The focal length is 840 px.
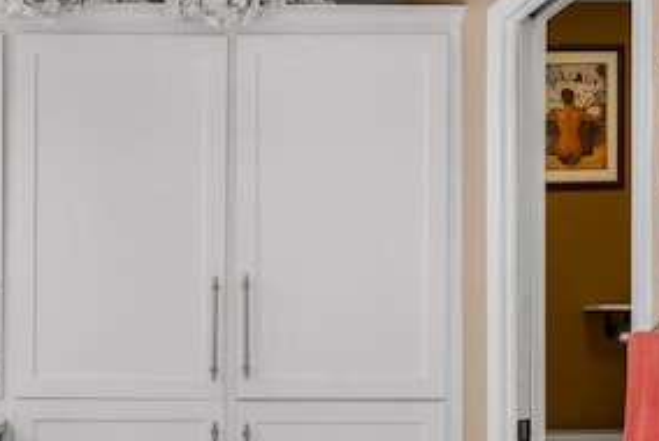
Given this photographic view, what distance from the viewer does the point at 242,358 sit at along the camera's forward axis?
269 centimetres

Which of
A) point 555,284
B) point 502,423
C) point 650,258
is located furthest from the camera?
point 555,284

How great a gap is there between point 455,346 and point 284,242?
657 mm

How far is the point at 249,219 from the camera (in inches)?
108

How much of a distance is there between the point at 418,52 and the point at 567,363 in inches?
56.5

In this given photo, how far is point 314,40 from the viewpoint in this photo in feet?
9.40

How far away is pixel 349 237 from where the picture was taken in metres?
2.80

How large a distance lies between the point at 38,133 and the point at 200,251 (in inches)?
25.9

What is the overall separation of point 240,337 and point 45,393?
2.17 ft

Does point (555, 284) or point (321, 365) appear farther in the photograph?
point (555, 284)

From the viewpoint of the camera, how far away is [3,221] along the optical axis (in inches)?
102

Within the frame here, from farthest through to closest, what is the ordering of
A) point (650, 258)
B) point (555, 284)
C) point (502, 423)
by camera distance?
point (555, 284), point (502, 423), point (650, 258)

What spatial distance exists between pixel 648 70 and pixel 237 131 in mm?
1278

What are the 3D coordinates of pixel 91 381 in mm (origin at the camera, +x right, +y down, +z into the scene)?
(-764, 518, 2591)

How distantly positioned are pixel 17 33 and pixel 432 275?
157 centimetres

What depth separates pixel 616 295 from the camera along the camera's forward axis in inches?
142

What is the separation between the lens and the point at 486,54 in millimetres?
2740

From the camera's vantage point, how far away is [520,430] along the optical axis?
2.52m

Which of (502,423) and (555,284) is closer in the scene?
(502,423)

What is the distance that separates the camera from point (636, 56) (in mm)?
1945

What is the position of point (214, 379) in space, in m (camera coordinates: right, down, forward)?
(-0.37, 0.52, 2.67)

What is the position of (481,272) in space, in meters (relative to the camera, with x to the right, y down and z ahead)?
(0.45, 0.17, 2.70)
